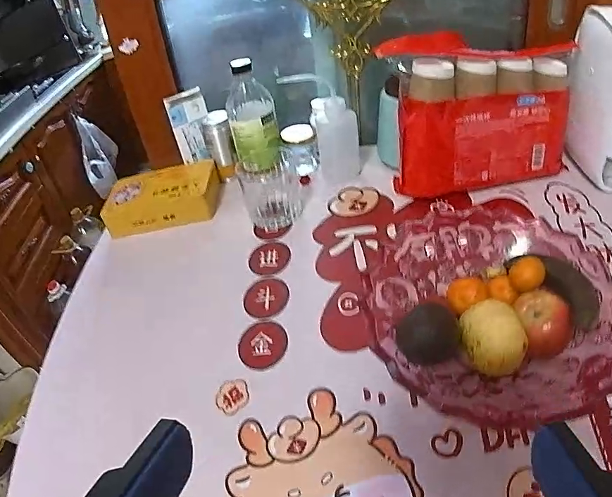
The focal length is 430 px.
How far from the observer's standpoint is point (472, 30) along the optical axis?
2.058ft

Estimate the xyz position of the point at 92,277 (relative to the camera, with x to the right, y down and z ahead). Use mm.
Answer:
(-323, 34, 597)

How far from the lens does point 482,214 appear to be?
1.544ft

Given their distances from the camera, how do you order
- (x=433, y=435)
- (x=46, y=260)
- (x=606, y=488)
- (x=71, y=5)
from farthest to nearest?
1. (x=71, y=5)
2. (x=46, y=260)
3. (x=433, y=435)
4. (x=606, y=488)

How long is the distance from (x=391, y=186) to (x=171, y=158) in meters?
0.394

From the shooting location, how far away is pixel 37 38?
62.23 inches

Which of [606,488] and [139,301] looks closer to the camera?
[606,488]

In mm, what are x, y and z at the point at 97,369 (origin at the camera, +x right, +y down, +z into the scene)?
(-258, 137, 470)

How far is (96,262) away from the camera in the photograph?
24.45 inches

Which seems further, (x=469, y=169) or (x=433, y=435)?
(x=469, y=169)

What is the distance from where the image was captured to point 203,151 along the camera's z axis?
2.380 ft

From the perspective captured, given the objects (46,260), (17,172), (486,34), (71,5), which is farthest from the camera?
(71,5)

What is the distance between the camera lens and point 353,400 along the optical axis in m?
0.394

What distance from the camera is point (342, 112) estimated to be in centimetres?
61.1

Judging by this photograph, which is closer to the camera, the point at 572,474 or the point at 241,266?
the point at 572,474

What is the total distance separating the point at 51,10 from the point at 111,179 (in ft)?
3.091

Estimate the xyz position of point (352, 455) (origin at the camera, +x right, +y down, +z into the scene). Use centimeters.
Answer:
(3.9, 18.3, 35.3)

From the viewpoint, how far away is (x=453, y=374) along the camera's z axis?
1.283ft

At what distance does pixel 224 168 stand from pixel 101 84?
5.381ft

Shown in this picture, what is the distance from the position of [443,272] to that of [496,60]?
31.7cm

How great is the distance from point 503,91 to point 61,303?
150.0cm

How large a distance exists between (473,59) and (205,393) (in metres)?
0.527

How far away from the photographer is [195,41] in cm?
65.6
